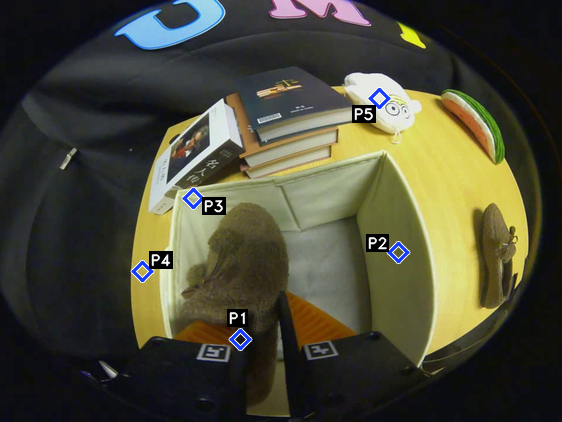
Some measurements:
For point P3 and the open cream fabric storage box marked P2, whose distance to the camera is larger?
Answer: point P3
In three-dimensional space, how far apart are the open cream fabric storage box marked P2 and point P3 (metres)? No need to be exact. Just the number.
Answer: 0.21
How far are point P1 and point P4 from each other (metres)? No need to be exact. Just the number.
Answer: 0.40
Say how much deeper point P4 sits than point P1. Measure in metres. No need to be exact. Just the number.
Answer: 0.26
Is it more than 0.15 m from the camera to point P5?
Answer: yes
